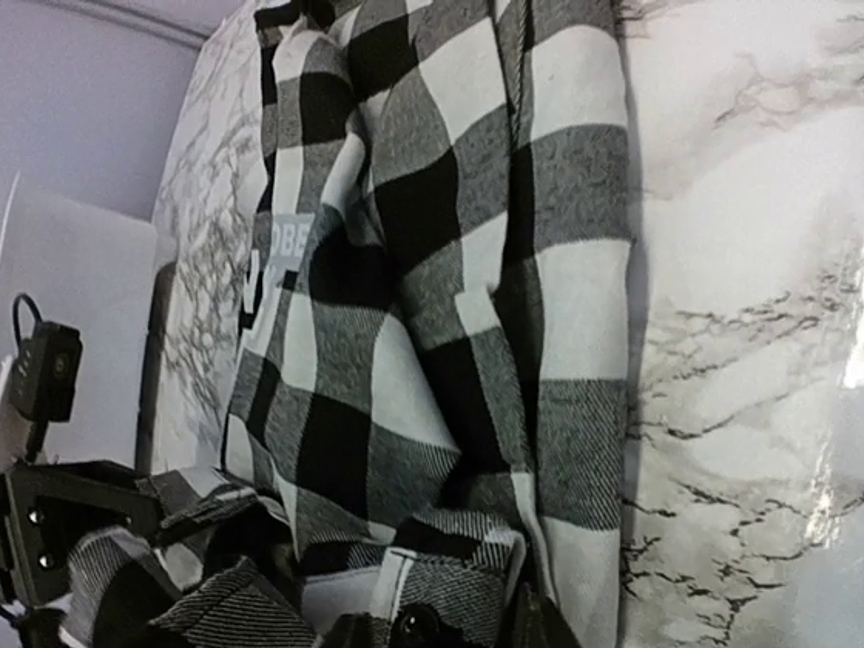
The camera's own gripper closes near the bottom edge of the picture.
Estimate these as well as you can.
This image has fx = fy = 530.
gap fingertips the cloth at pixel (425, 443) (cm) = 6
